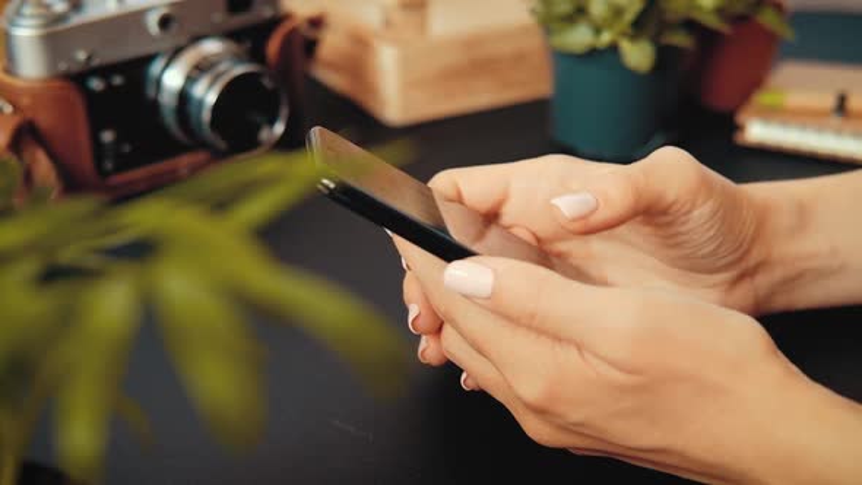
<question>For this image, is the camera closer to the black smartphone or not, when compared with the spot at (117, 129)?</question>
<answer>Yes</answer>
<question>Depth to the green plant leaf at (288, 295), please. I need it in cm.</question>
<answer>39.1 cm or so.</answer>
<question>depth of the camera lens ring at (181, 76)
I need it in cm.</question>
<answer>It's roughly 73.9 cm from the lens.</answer>
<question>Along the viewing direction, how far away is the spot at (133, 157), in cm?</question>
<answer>Its depth is about 76.0 cm.</answer>
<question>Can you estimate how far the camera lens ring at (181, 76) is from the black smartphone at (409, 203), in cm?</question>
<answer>That's roughly 23.3 cm.</answer>
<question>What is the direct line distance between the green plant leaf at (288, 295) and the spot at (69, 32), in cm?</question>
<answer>It comes to 36.6 cm.</answer>
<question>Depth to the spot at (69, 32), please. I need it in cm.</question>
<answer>Maybe 71.2 cm.</answer>
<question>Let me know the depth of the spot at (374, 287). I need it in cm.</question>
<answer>The depth is 69.0 cm.</answer>
